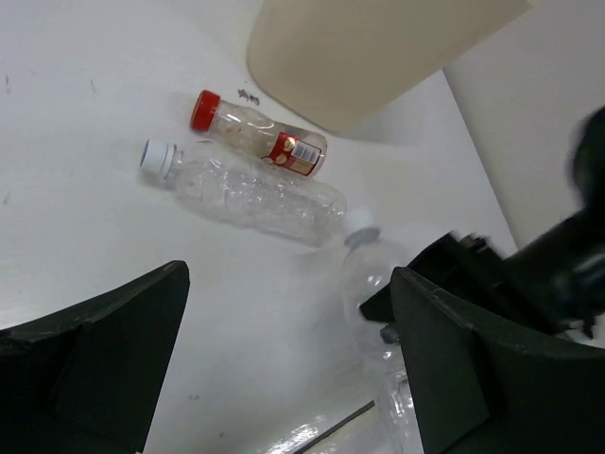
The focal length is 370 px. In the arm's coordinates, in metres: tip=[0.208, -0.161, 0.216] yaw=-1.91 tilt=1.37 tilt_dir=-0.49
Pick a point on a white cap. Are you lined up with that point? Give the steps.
White cap: pixel (156, 160)
Going straight down, the gripper lands at: (147, 337)
Offset right in the image ≈ -0.028 m (measured in the arm's xy plane; from this camera angle, the point appears right of the landing spot)
Offset up in the image ≈ 0.137 m
Image right, in the arm's axes = (cos(yaw), sin(yaw)) = (cos(-1.91), sin(-1.91)) = (-0.333, -0.943)
Image up, in the arm's axes = (-sin(yaw), cos(yaw)) = (0.943, -0.333)
Move = offset right · image right + offset up · image up = -0.028 · (-0.333, -0.943) + 0.137 · (0.943, -0.333) = (0.139, -0.019) m
New position = tip + move = (0.208, -0.161) + (0.139, -0.019) = (0.347, -0.180) m
Length of the move = √(0.139² + (-0.019)²) = 0.140 m
Lined up (within 0.02 m)? 0.140 ≥ 0.02, so no
